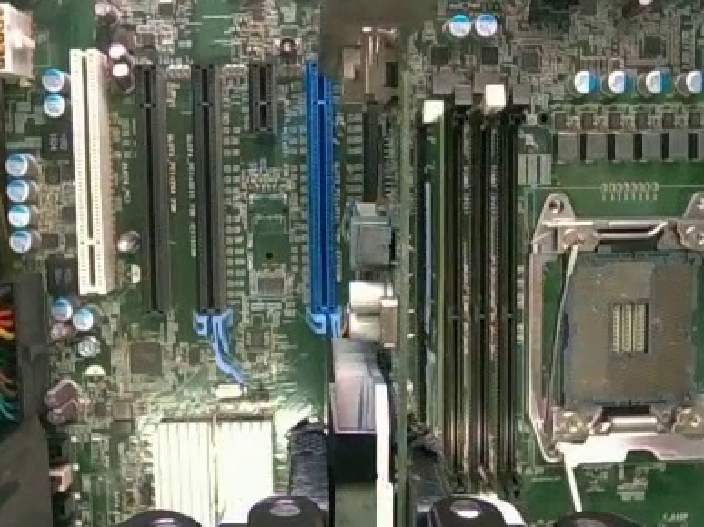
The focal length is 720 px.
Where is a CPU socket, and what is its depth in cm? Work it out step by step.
Location: (630, 371)
Edges: (629, 218), (629, 451)
Size in the image = 451 - 218 = 233 px
Real size ≈ 8.7 cm
Depth = focal length · real size / size in the image = 720 · 8.7 / 233 = 26.9 cm
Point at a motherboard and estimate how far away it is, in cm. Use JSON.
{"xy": [599, 148], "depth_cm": 25.9}
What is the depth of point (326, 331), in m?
0.260
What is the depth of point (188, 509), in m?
0.268
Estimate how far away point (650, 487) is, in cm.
27.7
